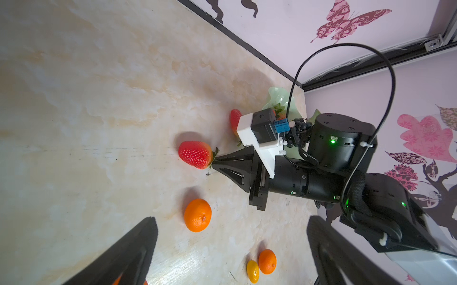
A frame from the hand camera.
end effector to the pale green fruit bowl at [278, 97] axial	13.9 in
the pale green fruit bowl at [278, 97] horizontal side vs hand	right
